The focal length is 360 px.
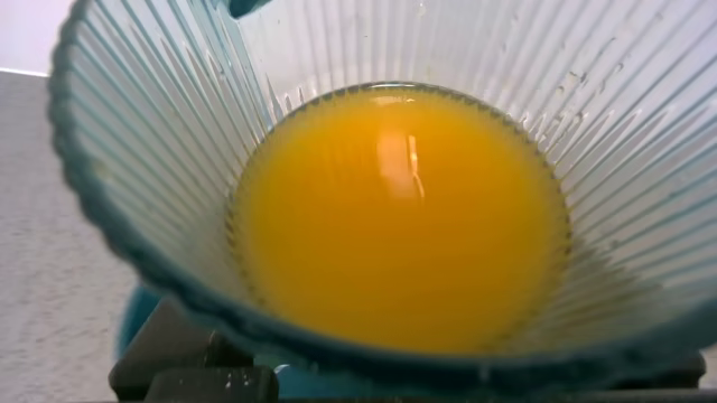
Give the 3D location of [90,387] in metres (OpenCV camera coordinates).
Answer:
(-0.196, 0.141, 0.268)

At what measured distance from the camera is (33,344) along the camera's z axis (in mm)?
291

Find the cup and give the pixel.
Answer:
(136, 168)

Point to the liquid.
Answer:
(399,213)

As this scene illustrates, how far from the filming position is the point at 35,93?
1.535ft

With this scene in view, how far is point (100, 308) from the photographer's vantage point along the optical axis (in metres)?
0.301

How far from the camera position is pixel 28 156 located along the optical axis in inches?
16.00

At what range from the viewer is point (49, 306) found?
307 mm

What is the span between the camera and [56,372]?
27.7 cm

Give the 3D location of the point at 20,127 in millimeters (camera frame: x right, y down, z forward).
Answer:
(-402, -89, 435)

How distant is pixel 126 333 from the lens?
206 mm

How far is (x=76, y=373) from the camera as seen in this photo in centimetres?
27.5
